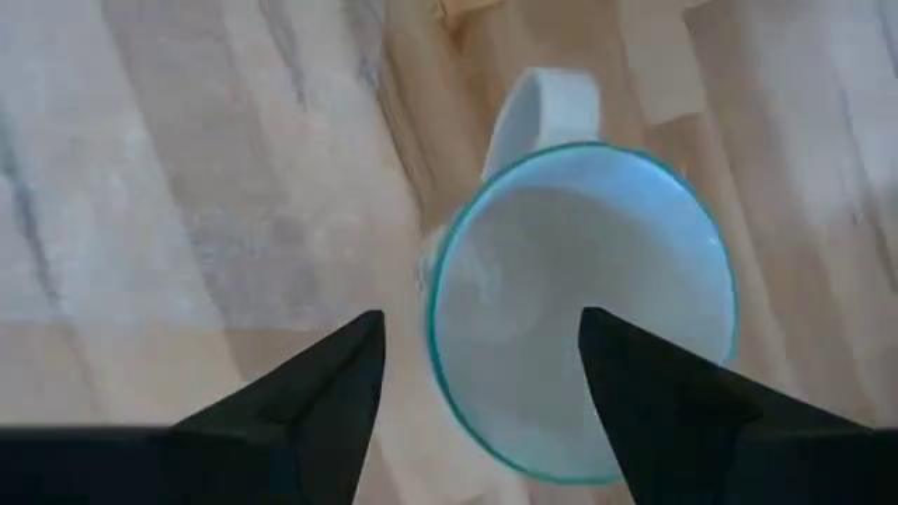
end effector lateral offset to the mug: Right by 2.8 centimeters
TCP to the mug along tool axis: 3.2 centimeters
the mug up/down offset (gripper frame): Up by 1.5 centimeters
